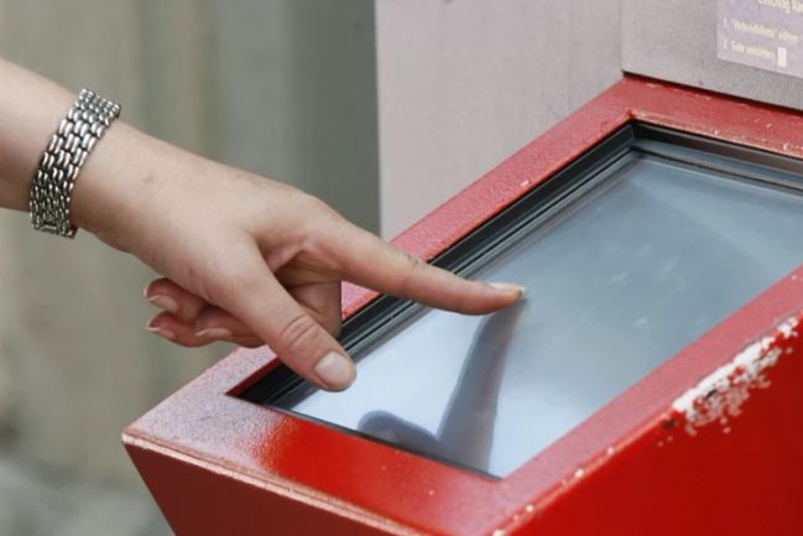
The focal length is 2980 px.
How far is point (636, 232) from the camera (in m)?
1.182
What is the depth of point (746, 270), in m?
1.130
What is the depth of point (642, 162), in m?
1.224
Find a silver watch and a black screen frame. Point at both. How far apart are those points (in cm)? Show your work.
Silver watch: at (67, 161), depth ≈ 113.4 cm
Black screen frame: at (554, 201), depth ≈ 121.3 cm
Offset in the image plane ≈ 18.6 cm
Depth offset = 121.3 - 113.4 = 7.9 cm
Distance = √(offset in the image plane² + depth offset²) = √(18.6² + 7.9²) = 20.2 cm
